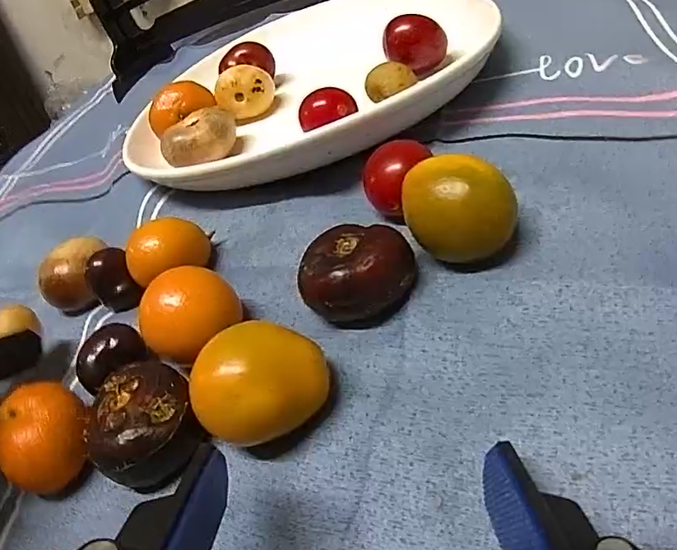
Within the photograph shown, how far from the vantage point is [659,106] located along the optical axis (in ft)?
0.646

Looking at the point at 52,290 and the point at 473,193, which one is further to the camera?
the point at 52,290

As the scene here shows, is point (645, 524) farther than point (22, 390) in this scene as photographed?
No

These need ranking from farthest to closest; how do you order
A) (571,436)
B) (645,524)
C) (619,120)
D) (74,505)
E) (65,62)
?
(65,62), (619,120), (74,505), (571,436), (645,524)

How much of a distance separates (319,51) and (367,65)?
67 millimetres

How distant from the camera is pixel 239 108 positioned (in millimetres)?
310

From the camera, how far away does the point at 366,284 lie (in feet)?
0.532

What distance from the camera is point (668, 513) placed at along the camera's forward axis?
0.092 m

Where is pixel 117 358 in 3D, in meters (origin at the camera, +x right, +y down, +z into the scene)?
(-0.086, 0.031, 0.181)

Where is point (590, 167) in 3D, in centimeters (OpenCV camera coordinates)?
(10.2, -4.6, 18.7)

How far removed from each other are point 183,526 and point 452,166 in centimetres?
13.4

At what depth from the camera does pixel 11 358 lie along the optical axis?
183 millimetres

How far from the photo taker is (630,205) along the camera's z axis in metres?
0.166

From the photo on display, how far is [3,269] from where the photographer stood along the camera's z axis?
0.337 metres

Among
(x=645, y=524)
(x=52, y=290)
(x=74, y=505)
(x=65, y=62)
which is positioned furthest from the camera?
(x=65, y=62)

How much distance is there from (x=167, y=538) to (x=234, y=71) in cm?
29.2

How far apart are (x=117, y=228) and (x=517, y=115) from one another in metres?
0.236

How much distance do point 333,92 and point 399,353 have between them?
14.5 centimetres

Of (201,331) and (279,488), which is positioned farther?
(201,331)

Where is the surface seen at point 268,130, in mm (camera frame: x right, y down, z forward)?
(-43, -90, 303)

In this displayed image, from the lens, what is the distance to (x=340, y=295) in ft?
0.539

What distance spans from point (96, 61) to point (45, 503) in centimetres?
158.8

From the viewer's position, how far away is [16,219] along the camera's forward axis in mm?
392
